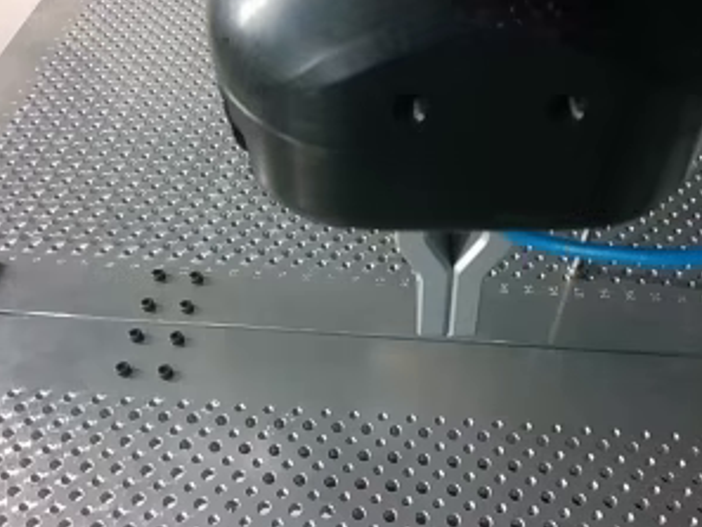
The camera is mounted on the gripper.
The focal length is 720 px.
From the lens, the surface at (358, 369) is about 52.3 centimeters away.
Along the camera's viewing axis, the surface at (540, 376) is 51.4 centimeters out.
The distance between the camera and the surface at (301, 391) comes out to 51.2 centimeters.
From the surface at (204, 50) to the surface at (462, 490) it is 56.9 centimeters.
